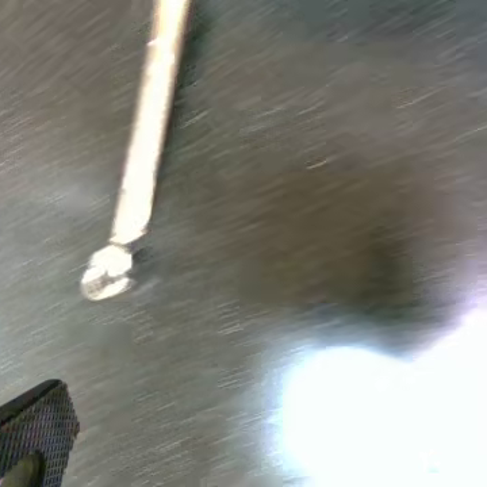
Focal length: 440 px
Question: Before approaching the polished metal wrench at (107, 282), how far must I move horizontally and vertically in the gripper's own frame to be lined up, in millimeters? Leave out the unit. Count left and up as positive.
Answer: (+101, -52)

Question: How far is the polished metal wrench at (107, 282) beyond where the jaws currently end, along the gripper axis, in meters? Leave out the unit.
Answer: 0.131

